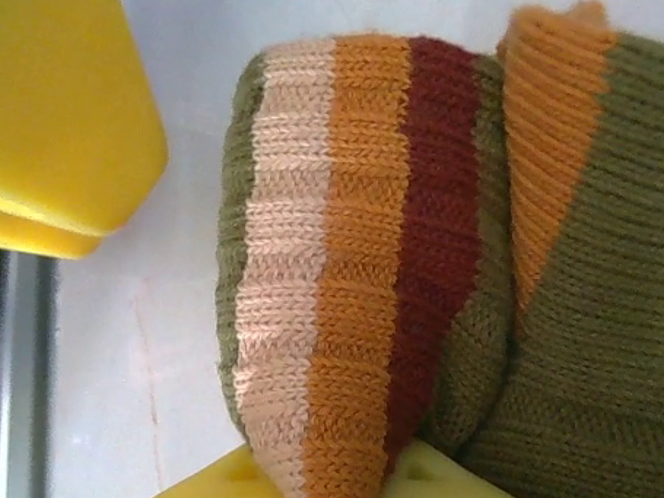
### how far away is the olive-brown knitted sock at (349, 289) from the camera in this shot
(in meters) Roughly is fine. Reply in plain English.
Looks like 0.07 metres.

### Am I right that the point at (642, 159) is closer to the camera than the point at (99, 403), or not?
yes

### How much distance separates the camera from the point at (294, 152), in meters? Roughly is fine. Reply in plain English.
The point at (294, 152) sits about 0.08 metres away.

### please estimate depth for the point at (151, 434)
(in meters) Roughly is fine. Reply in plain English.
Somewhere near 0.15 metres.

### Camera distance of the point at (350, 329), in meters? Roughly is fine. Reply in plain English.
It's 0.07 metres away.

